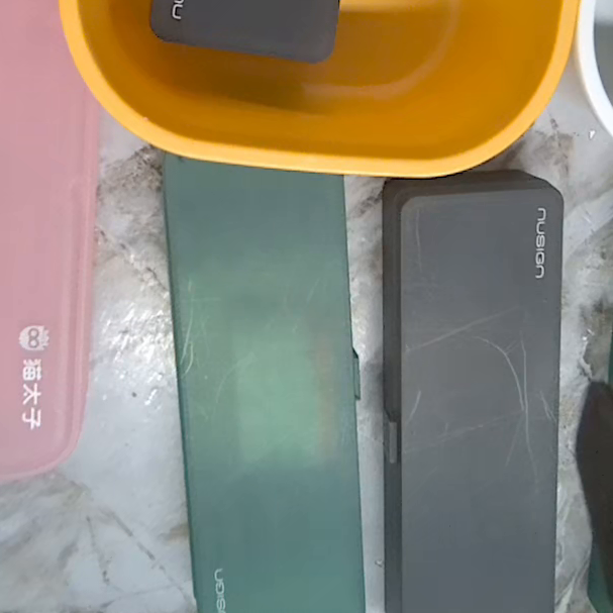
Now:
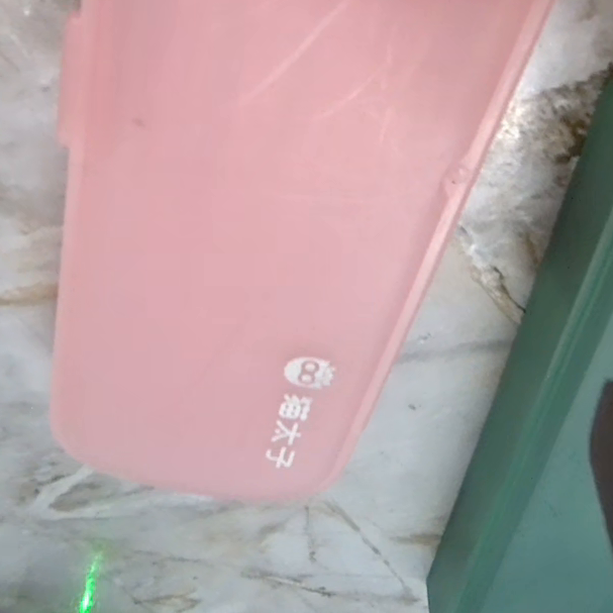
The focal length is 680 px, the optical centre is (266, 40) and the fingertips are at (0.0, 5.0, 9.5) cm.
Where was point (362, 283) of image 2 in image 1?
[53, 268]
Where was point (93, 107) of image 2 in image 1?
out of view
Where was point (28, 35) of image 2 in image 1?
out of view
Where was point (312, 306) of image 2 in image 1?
[28, 286]
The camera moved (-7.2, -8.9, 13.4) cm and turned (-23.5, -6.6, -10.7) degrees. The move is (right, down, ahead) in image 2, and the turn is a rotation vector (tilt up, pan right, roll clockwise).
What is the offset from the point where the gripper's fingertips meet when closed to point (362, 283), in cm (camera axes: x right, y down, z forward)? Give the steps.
Same point in image 1: (53, 268)
Lens distortion: small
Without the rotation = (53, 268) rotated by (23.5, 6.6, 10.7) degrees = (133, -53)
Disparity in y = -53 − 283 = -336 px
Pixels from centre = -53 − 40 = -93 px
Depth = (focal length × move down − pixels from centre × move ahead) ÷ disparity = (680 × (-8.9) − (-93) × 13.4) ÷ (-336) = (-6052 − (-1246.2)) ÷ (-336) = -4805.8 ÷ (-336) = 14.3 cm
Right of the camera ≈ 2.0 cm
Down from the camera ≈ 4.8 cm
Offset = (right, down, depth) − fingertips = (2.0, 4.8, 14.3) − (0.0, 5.0, 9.5) = (2.0, -0.2, 4.8) cm
Between the fingers? no
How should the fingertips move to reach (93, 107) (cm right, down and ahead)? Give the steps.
Same point in image 1: out of view, so can't triangulate
Depth ≈ 12.2 cm
Right of the camera = (x − centre x) × depth ÷ focal length = (93 − 266) × 12.2 ÷ 680 = -3.1 cm
Down from the camera = (y − centre y) × depth ÷ focal length = (107 − 40) × 12.2 ÷ 680 = 1.2 cm
Offset = (right, down, depth) − fingertips = (-3.1, 1.2, 12.2) − (0.0, 5.0, 9.5) = (-3.1, -3.8, 2.7) cm
Between the fingers? no
